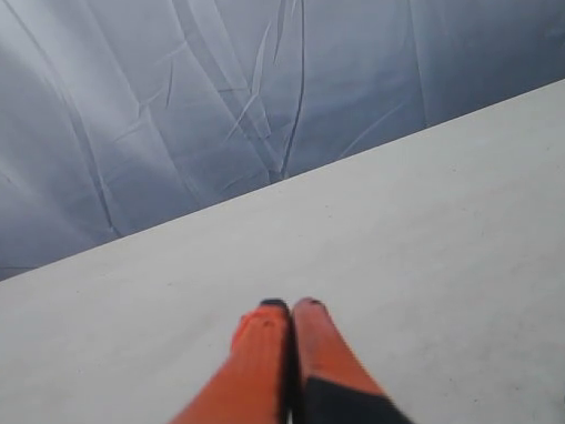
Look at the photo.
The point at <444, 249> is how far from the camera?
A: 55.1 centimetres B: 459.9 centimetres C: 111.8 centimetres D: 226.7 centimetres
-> A
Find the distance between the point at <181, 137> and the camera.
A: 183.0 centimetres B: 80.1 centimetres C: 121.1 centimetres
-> B
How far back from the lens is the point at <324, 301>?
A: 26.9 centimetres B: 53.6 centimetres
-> B
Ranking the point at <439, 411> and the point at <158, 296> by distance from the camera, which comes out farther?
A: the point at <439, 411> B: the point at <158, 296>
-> B
